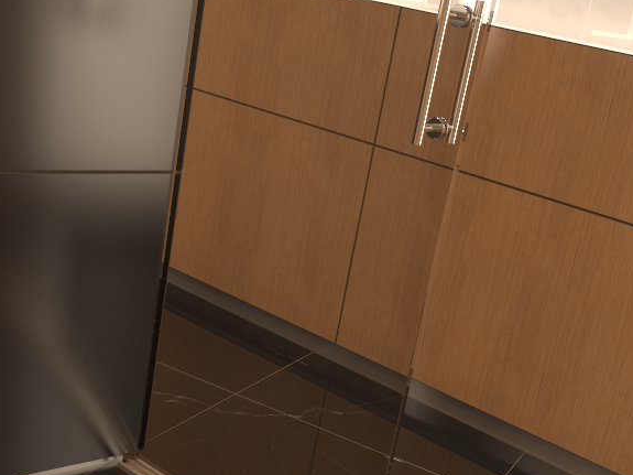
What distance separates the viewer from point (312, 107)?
2.40 metres

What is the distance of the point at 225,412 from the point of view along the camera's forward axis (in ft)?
8.85

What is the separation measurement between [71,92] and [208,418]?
3.16ft

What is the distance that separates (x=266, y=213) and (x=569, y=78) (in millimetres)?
1294

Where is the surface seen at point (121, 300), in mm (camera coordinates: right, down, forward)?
(-550, 178, 2756)

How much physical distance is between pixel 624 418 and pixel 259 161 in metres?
1.60

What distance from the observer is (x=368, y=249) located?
2333 millimetres

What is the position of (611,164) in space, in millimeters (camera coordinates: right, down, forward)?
(962, -236, 3190)

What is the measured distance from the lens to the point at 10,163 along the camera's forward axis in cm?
242

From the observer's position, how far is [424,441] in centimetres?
349

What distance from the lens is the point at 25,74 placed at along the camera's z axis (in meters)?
2.38

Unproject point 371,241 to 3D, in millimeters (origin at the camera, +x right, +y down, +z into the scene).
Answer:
(131, 11, 2324)

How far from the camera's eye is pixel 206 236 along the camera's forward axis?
267 centimetres

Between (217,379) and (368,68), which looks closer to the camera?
(368,68)

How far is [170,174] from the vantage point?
108 inches

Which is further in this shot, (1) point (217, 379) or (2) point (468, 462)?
(2) point (468, 462)

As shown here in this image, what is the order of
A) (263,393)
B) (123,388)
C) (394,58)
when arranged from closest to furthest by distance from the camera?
(394,58) → (263,393) → (123,388)

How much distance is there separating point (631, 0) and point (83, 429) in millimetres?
2133

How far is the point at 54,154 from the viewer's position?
249cm

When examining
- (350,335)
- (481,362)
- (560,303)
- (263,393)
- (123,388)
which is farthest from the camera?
(481,362)

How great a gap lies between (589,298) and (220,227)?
1364mm

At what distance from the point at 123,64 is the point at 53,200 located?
0.39 meters

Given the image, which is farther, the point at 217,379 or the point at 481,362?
the point at 481,362
